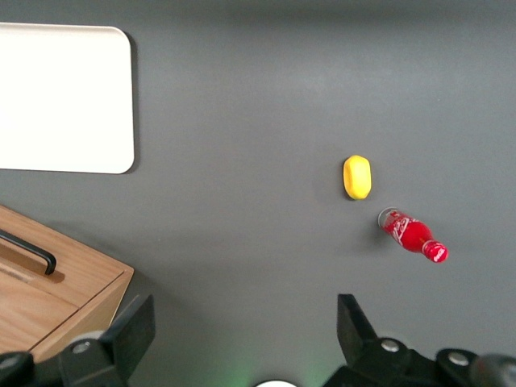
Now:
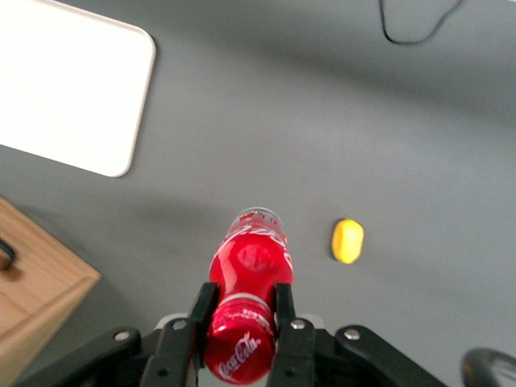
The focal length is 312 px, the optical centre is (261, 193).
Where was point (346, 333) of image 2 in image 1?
on the gripper
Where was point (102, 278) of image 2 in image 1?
[136, 271]
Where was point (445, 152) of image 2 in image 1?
[430, 67]
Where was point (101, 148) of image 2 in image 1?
[106, 149]
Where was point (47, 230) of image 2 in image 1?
[77, 239]
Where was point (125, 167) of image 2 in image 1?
[132, 161]
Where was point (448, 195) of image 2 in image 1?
[445, 108]
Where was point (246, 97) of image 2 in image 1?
[225, 65]
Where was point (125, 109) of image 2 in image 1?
[118, 107]
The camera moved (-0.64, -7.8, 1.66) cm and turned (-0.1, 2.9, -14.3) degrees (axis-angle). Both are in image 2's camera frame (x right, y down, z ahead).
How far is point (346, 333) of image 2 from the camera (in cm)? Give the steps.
Same point in image 1: it moves with the camera, so can't triangulate
Estimated depth ≈ 10.2 cm
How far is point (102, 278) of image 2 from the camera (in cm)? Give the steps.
Same point in image 1: (136, 271)
Lens distortion: small
Without the rotation = (136, 271) rotated by (0.1, -2.9, 14.3) degrees = (102, 236)
Shift in y = 236 - 278 = -42 px
Pixels from centre = 236 - 193 = 43 px
Depth = (focal length × move down - pixels from centre × move ahead) / shift = (312 × (-7.8) - 43 × 1.66) / (-42) = (-2433.6 - 71.38) / (-42) = -2504.98 / (-42) = 59.6 cm
